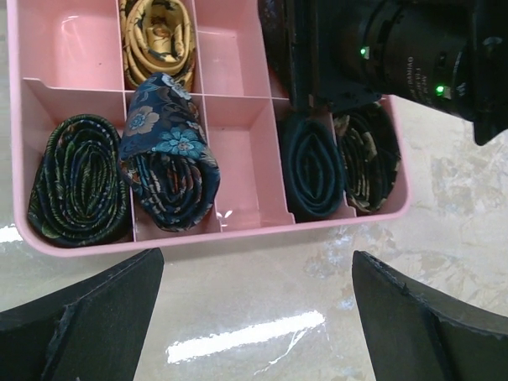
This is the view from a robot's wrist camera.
Is the pink tray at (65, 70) on the gripper's right or left side?
1. left
2. right
1. left
How much further along its pointing direction must the tool tip go to reach the level of the pink tray?
1. 20 cm
2. 28 cm
3. 14 cm
4. 10 cm
1. 20 cm
